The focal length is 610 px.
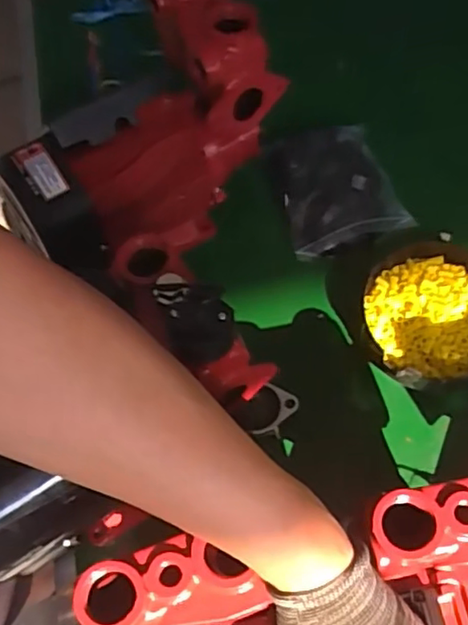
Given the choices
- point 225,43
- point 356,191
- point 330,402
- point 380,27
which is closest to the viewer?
point 225,43

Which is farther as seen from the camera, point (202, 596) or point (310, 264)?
point (310, 264)

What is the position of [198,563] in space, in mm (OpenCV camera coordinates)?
(-21, 146, 336)

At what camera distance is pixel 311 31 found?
3.212 feet

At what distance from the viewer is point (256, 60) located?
0.547 meters

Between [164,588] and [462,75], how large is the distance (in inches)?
36.04

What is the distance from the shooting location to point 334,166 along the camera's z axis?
2.181 feet

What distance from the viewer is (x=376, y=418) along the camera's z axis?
0.581 metres

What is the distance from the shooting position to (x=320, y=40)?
0.984m

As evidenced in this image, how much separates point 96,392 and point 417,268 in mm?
429

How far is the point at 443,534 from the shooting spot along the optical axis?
340mm

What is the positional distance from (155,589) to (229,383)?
0.150m

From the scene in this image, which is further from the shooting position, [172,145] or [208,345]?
[172,145]

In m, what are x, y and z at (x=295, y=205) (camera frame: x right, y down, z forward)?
(0.064, -0.103, 0.664)

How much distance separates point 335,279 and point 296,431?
6.52 inches

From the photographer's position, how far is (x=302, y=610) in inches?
12.03

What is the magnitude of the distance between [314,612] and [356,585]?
0.090ft

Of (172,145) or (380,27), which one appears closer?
(172,145)

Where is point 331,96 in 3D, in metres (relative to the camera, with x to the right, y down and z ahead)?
(0.153, -0.320, 1.033)

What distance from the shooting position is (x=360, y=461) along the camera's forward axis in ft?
1.888

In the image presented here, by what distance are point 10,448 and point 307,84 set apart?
86.6 cm

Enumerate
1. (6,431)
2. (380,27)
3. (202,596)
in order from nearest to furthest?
(6,431), (202,596), (380,27)

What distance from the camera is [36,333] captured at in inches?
9.92
